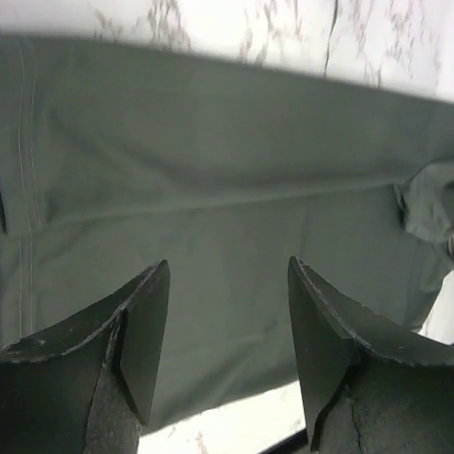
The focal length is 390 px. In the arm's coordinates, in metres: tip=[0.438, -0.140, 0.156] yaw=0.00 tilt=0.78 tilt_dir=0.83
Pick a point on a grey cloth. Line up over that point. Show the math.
Grey cloth: at (134, 156)
Spot straight below the gripper: (109, 188)
Error right in the picture ≈ 0.019 m
Error up in the picture ≈ 0.019 m
Picture right, in the arm's axes = (cos(yaw), sin(yaw)) = (cos(0.00), sin(0.00)) = (1.000, 0.000)
Picture up, in the arm's axes = (-sin(yaw), cos(yaw)) = (0.000, 1.000)
Move = error right · picture right + error up · picture up = 0.019 · (1.000, 0.000) + 0.019 · (0.000, 1.000) = (0.019, 0.019) m
Goal = tip + move = (0.438, -0.140) + (0.019, 0.019) = (0.457, -0.121) m
Length of the move = √(0.019² + 0.019²) = 0.027 m
Lined up before the move (within 0.02 m)? 0.027 ≥ 0.02, so no
